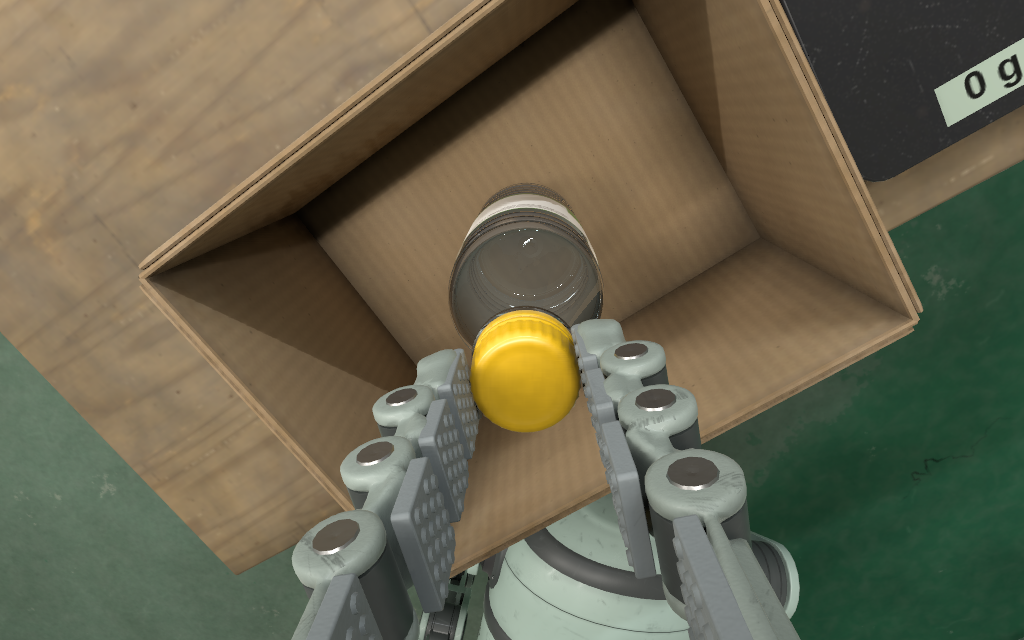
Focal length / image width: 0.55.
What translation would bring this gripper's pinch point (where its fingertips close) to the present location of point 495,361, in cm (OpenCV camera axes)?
(-0.8, -1.0, 0.8)

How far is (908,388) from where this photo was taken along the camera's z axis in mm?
1243

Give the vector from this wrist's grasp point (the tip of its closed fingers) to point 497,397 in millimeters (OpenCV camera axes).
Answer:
(-7, 0, 11)

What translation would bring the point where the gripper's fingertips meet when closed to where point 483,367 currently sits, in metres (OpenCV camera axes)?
(-0.011, -0.008, 0.008)

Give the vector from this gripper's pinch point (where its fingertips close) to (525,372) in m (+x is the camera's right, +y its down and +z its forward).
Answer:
(0.000, -0.007, 0.009)

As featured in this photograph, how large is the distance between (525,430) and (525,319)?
3.1 centimetres

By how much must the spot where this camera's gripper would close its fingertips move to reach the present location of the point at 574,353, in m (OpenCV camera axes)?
(0.014, -0.012, 0.011)

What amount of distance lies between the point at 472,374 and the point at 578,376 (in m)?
0.029

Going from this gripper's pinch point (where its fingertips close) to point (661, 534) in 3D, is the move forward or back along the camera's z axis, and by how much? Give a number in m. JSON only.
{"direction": "back", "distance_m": 0.059}

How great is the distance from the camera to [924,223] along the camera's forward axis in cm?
112.3

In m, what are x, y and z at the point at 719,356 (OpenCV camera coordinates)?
(0.103, 0.018, 0.288)

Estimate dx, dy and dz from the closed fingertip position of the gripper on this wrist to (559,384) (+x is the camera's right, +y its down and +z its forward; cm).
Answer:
(1.0, -0.4, 1.0)

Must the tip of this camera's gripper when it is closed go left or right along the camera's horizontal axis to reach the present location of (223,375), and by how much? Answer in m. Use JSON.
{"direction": "left", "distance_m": 0.125}

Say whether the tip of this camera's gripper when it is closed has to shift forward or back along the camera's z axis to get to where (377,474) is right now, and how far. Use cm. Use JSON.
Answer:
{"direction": "back", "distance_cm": 3.8}

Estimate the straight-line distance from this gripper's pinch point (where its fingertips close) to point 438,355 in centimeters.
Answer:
2.8

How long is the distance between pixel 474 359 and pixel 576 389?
2.9 centimetres

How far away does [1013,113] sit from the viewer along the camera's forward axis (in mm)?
352

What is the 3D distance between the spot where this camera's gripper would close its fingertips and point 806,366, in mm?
153

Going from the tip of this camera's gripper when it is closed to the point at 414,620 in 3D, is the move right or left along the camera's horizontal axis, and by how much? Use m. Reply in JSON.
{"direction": "left", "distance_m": 0.020}

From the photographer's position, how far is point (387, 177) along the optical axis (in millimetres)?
369
